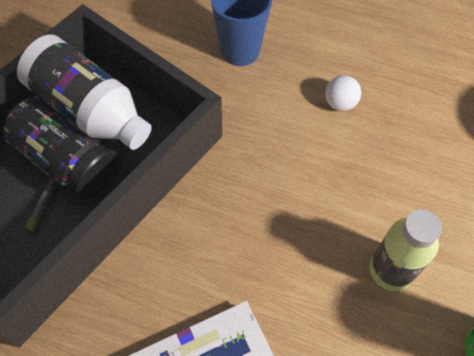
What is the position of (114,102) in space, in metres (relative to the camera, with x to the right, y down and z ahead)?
(-0.117, -0.072, 0.566)

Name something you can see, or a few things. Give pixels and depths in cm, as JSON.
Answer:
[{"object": "bottle", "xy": [81, 91], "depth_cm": 56.5}, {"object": "cup", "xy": [241, 32], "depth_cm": 65.0}]

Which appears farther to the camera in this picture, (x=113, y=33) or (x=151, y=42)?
(x=151, y=42)

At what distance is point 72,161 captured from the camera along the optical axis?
1.901 ft

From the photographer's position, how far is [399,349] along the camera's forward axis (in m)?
0.560

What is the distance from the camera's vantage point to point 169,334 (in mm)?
565

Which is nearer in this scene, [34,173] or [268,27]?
[34,173]

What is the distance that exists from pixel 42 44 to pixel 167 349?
1.041ft

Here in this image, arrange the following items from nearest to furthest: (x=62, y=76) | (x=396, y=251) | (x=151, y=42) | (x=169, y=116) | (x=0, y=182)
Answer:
(x=396, y=251) → (x=62, y=76) → (x=0, y=182) → (x=169, y=116) → (x=151, y=42)

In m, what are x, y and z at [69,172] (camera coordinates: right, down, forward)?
(-0.164, -0.005, 0.583)

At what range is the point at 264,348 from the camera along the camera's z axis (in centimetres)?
54.2

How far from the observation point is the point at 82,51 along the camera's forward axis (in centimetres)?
68.9

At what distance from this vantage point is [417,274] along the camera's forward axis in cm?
55.0

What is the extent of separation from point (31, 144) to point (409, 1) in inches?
19.72

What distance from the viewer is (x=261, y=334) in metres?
0.548

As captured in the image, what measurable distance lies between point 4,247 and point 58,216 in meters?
0.061

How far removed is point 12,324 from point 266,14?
40.0 cm

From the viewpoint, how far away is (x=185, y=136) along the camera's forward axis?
586 millimetres
